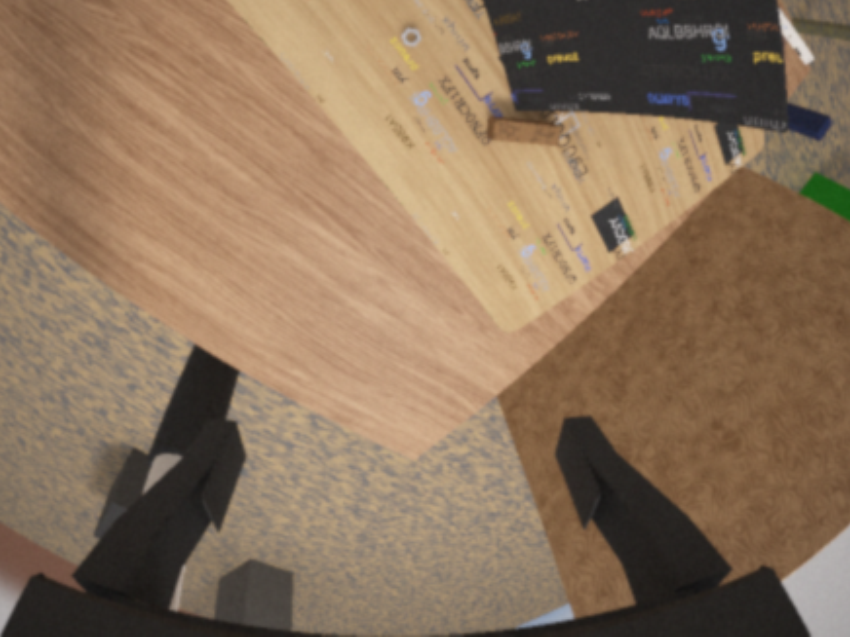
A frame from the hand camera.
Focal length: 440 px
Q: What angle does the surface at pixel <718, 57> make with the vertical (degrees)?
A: 27 deg
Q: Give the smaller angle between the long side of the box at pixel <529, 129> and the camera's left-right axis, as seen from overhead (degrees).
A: 4 deg
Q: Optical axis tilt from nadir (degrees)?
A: 35 deg
